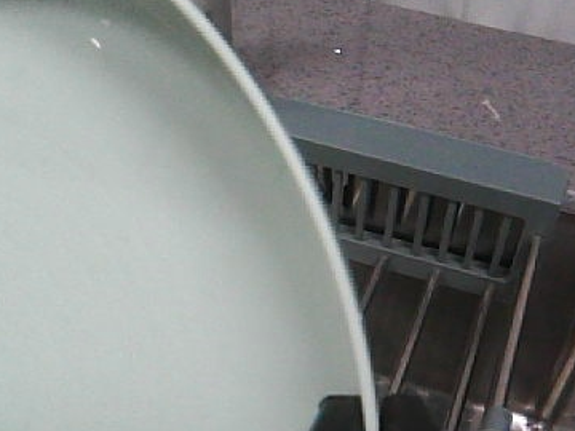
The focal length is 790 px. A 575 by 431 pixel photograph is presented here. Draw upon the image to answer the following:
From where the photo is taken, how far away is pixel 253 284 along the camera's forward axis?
0.14 m

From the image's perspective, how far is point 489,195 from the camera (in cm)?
44.0

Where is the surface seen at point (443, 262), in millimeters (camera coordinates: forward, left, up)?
(485, -97, -29)

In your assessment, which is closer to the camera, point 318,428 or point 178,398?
point 318,428

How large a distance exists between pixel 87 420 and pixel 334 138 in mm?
334

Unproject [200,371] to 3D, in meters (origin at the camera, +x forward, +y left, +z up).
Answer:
(0.141, 0.015, -0.028)

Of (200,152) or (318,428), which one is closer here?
(318,428)

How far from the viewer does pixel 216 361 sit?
0.14 metres

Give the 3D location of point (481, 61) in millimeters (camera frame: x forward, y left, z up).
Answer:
(544, -135, 108)

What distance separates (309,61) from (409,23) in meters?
0.10

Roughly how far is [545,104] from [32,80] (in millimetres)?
417

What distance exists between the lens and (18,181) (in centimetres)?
15.2

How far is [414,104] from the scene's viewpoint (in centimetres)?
50.1

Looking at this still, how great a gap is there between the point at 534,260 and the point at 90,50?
0.34 meters

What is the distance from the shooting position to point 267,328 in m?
0.14

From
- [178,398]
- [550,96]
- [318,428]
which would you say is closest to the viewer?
[318,428]

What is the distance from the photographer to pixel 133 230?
144 mm

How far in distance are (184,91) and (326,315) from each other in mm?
45

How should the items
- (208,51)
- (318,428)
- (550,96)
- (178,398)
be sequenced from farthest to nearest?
(550,96)
(178,398)
(208,51)
(318,428)

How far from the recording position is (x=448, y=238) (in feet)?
1.55

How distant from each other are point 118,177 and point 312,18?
0.46 metres

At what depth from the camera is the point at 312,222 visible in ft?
0.40

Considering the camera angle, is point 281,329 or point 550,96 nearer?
point 281,329
